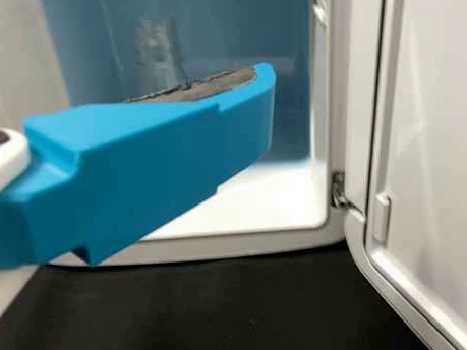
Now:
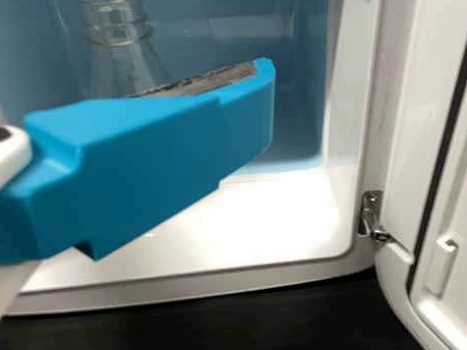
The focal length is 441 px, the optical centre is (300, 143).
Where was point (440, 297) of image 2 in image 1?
[385, 246]
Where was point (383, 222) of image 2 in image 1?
[346, 195]
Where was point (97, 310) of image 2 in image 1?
[131, 268]
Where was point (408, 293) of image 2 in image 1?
[365, 247]
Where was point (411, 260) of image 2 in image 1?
[364, 219]
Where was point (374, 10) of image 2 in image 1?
[327, 36]
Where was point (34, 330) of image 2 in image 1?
[83, 280]
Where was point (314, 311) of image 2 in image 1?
[298, 271]
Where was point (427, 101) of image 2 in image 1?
[362, 93]
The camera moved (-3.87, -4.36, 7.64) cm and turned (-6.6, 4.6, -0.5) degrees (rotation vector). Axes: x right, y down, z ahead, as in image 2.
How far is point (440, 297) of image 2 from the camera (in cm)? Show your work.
Match in image 1: (385, 246)
Lens distortion: small
Without the rotation = (385, 246) rotated by (6.6, -4.6, 0.5) degrees = (347, 193)
Shift in y = 193 - 297 = -104 px
Pixels from centre = 193 - 143 = 50 px
Depth = (focal length · move down - pixels from centre · move ahead) / shift = (441 · (-4.36) - 50 · 7.64) / (-104) = (-1922.76 - 382) / (-104) = -2304.76 / (-104) = 22.2 cm
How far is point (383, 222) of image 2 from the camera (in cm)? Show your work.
Match in image 1: (346, 195)
Lens distortion: small
Without the rotation = (346, 195) rotated by (6.6, -4.6, 0.5) degrees = (310, 144)
Shift in y = 144 - 222 = -78 px
Pixels from centre = 144 - 143 = 1 px
Depth = (focal length · move down - pixels from centre · move ahead) / shift = (441 · (-4.36) - 1 · 7.64) / (-78) = (-1922.76 - 7.64) / (-78) = -1930.4 / (-78) = 24.7 cm
